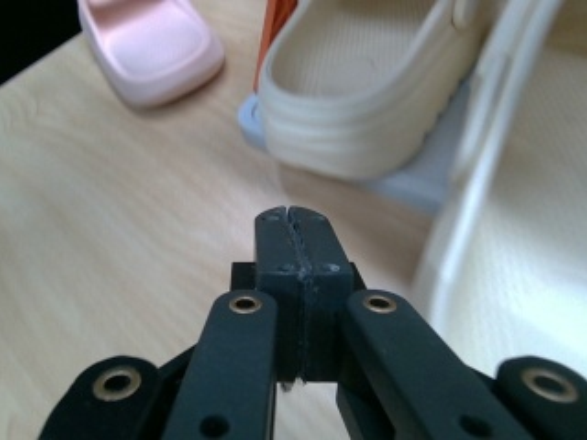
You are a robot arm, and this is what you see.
Query: The point at <384, 57> to the pink slipper at <147, 43>, how far? I need it in inches.
Result: 7.7 inches.
Query: distance from camera to the pink slipper at <147, 43>? I need it in inches.
Result: 12.0 inches.
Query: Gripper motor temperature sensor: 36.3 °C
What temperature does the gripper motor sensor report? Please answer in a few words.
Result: 36.3 °C
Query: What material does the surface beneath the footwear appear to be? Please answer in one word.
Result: Wood
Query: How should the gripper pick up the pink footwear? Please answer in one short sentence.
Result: Grasp it gently by one edge and lift it slowly.
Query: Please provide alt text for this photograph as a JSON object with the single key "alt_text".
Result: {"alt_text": "A closed black gripper above a light wood-grain surface, with pink and cream footwear nearby."}
Query: Where along the depth axis is the cream slipper at <364, 101>, counting from the camera? I need it in inches.
Result: 6.6 inches.
